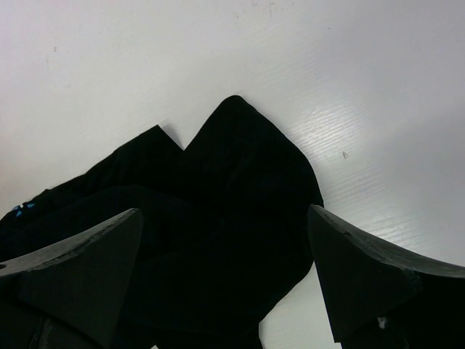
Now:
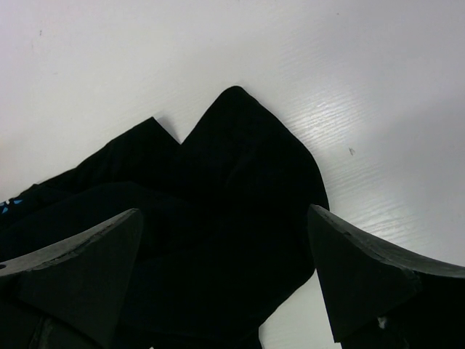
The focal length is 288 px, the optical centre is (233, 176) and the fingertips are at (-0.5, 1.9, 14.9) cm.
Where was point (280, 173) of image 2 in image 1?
[277, 176]
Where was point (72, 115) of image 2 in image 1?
[82, 124]
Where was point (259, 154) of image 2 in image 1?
[257, 159]
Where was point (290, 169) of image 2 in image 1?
[286, 173]
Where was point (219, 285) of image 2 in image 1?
[220, 282]
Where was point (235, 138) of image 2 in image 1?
[235, 144]
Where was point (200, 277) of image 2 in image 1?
[201, 274]
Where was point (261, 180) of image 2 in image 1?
[260, 183]
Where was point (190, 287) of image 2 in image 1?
[192, 284]
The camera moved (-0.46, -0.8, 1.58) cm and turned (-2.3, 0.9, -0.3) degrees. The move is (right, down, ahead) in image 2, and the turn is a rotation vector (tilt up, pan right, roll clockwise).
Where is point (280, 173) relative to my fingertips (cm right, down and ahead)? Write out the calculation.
Same point in image 1: (277, 176)
Lens distortion: small
Corrected for the turn = (277, 176) rotated by (2.3, -0.9, 0.3) degrees = (272, 165)
Parallax in x = 272 - 280 = -8 px, too small to triangulate
Depth by eye ≈ 26.1 cm
Right of the camera = (x - centre x) * depth / focal length = (280 - 233) * 26.1 / 288 = 4.3 cm
Down from the camera = (y - centre y) * depth / focal length = (173 - 176) * 26.1 / 288 = -0.3 cm
Offset = (right, down, depth) - fingertips = (4.3, -0.3, 26.1) - (-0.5, 1.9, 14.9) = (4.8, -2.2, 11.2) cm
Would closing now pinch that exact spot? no
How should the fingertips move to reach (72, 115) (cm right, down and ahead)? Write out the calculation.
Same point in image 1: (82, 124)
Lens distortion: small
Corrected for the turn = (82, 124) rotated by (2.3, -0.9, 0.3) degrees = (75, 111)
Parallax in y = 111 - 115 = -4 px, too small to triangulate
Depth by eye ≈ 32.3 cm
Right of the camera ≈ -18.3 cm
Down from the camera ≈ -7.0 cm
Offset = (right, down, depth) - fingertips = (-18.3, -7.0, 32.3) - (-0.5, 1.9, 14.9) = (-17.8, -8.9, 17.4) cm
Would closing now pinch that exact spot? no
